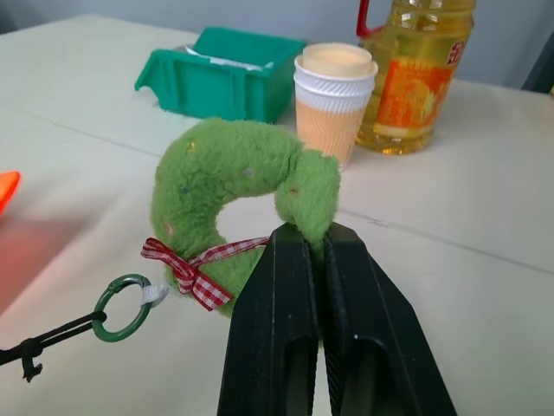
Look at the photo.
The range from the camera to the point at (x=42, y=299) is two hundred twenty-two millimetres.
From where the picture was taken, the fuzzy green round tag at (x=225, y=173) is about one hundred four millimetres away.
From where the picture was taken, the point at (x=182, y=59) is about three hundred sixty-three millimetres away.
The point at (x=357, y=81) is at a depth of two hundred ninety-one millimetres.
